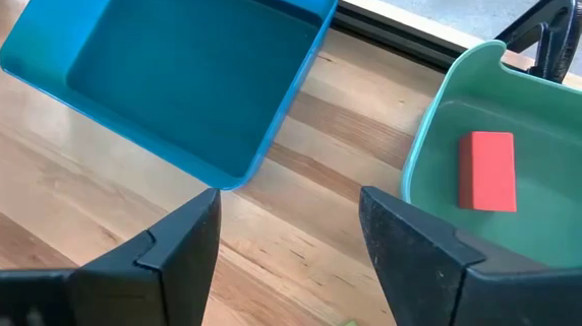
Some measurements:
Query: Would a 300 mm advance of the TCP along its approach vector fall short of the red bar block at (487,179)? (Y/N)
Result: N
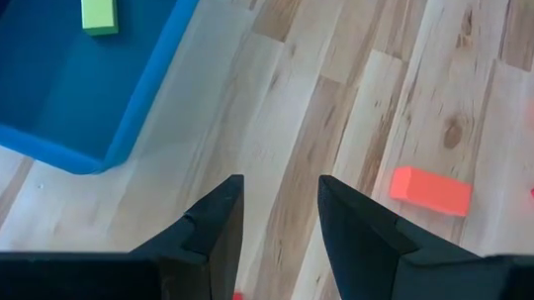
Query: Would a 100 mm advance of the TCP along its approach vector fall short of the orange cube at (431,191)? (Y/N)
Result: Y
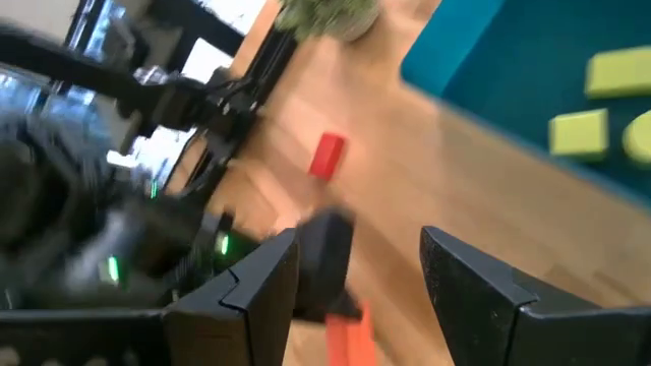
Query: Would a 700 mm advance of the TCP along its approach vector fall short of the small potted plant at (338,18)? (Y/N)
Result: N
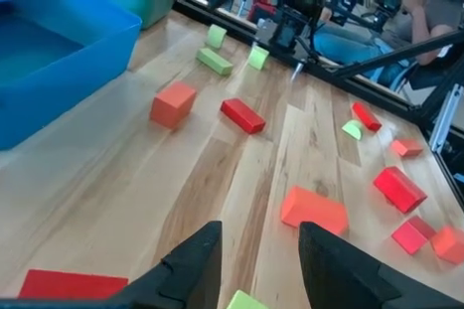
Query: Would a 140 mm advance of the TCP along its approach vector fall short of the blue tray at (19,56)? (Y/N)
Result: Y
